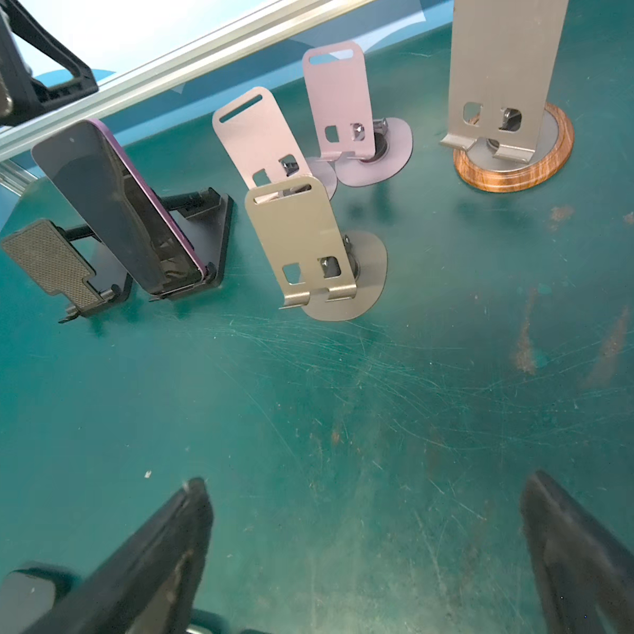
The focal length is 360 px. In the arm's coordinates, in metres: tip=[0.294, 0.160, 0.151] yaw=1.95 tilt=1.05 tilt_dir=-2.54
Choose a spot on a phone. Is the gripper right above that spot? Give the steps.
Phone: pixel (83, 159)
Going straight down, the gripper lands at: (441, 509)
Offset right in the picture ≈ -0.230 m
Offset up in the picture ≈ 0.222 m
Picture right, in the arm's axes = (cos(yaw), sin(yaw)) = (cos(1.95), sin(1.95)) = (-0.370, 0.929)
Picture up, in the arm's axes = (-sin(yaw), cos(yaw)) = (-0.929, -0.370)
Move = offset right × picture right + offset up × picture up = -0.230 × (-0.370, 0.929) + 0.222 × (-0.929, -0.370) = (-0.121, -0.296) m
New position = tip + move = (0.294, 0.160) + (-0.121, -0.296) = (0.173, -0.136) m
Length of the move = √((-0.121)² + (-0.296)²) = 0.320 m
Lined up (within 0.02 m)? 0.320 ≥ 0.02, so no
